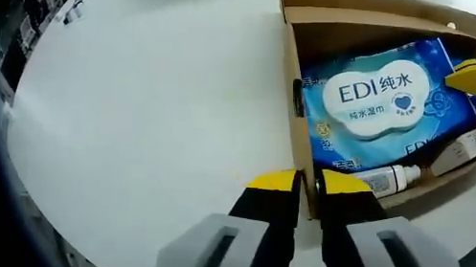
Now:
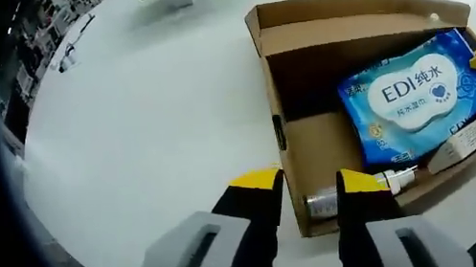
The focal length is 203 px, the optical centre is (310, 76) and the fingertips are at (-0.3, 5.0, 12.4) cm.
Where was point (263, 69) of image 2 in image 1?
[286, 38]
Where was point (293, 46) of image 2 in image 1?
[321, 19]
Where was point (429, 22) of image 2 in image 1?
[448, 28]
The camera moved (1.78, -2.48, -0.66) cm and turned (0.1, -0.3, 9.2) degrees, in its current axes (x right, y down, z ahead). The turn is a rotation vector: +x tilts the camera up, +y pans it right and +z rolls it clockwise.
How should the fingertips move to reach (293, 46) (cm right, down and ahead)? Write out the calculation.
In image 1: (321, 19)
Lens distortion: small
Without the rotation = (321, 19) rotated by (-0.1, 0.3, -9.2) degrees = (313, 18)
Shift in y = 18 - 46 = -28 px
Pixels from centre = 18 - 76 = -58 px
Depth = (focal length × move down - pixels from centre × move ahead) / shift = (203 × (-2.48) - (-58) × (-0.66)) / (-28) = (-503.44 - 38.28) / (-28) = -541.72 / (-28) = 19.3 cm
Right of the camera = (x - centre x) × depth / focal length = (293 - 310) × 19.3 / 203 = -1.6 cm
Down from the camera = (y - centre y) × depth / focal length = (46 - 76) × 19.3 / 203 = -2.9 cm
From the fingertips = (right, down, depth) - fingertips = (-1.6, -2.9, 19.3) - (-0.3, 5.0, 12.4) = (-1.3, -7.9, 6.9) cm
Between the fingers? no
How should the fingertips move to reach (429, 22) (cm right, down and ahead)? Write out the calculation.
In image 1: (448, 28)
Lens distortion: too large to triangulate
Depth ≈ 25.8 cm
Right of the camera ≈ 17.8 cm
Down from the camera ≈ -8.1 cm
From the fingertips = (right, down, depth) - fingertips = (17.8, -8.1, 25.8) - (-0.3, 5.0, 12.4) = (18.1, -13.1, 13.4) cm
Between the fingers? no
